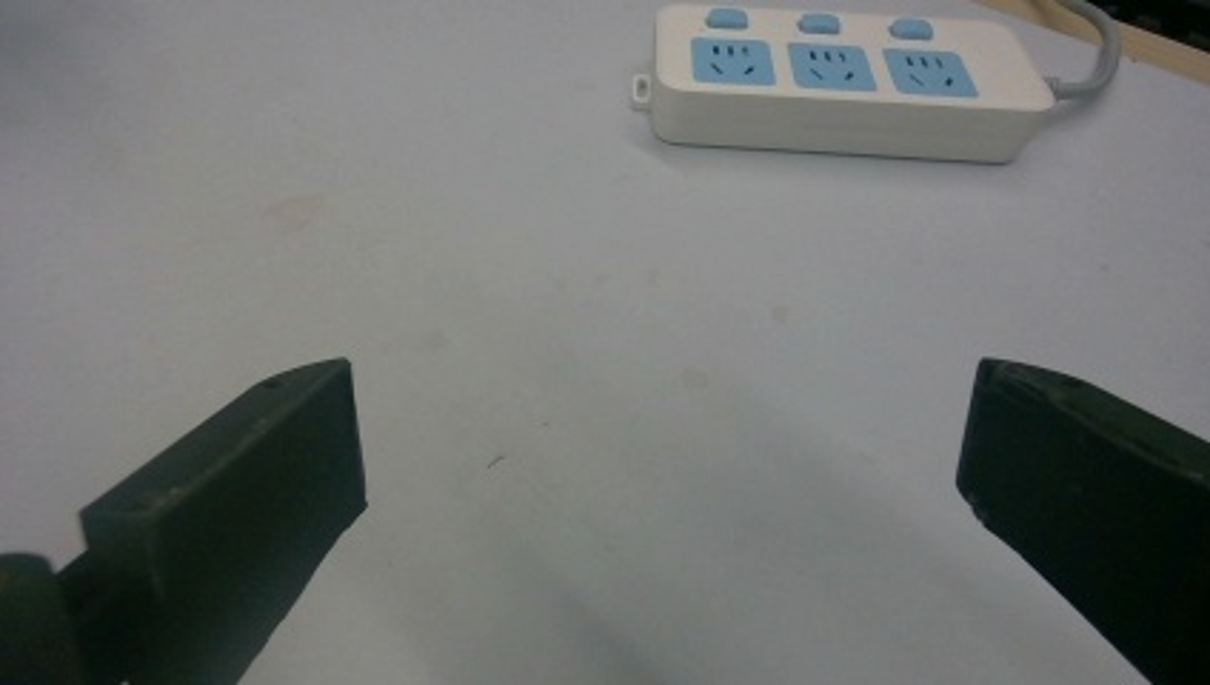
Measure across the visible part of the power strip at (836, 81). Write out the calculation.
Real size ≈ 16.5 cm
Opposite edges: (656, 71), (1052, 95)
Size in pixels = sqrt((1052 - 656)^2 + (95 - 71)^2) = 397 px
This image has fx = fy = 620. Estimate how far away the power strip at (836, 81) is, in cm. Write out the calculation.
Depth = focal length * real size / size in pixels = 620 * 16.5 / 397 = 25.8 cm
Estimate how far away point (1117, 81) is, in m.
0.32
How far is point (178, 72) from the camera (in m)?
0.29
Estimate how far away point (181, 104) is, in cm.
28.1
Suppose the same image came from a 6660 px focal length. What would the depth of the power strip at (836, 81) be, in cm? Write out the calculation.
Depth = focal length * real size / size in pixels = 6660 * 16.5 / 397 = 276.8 cm
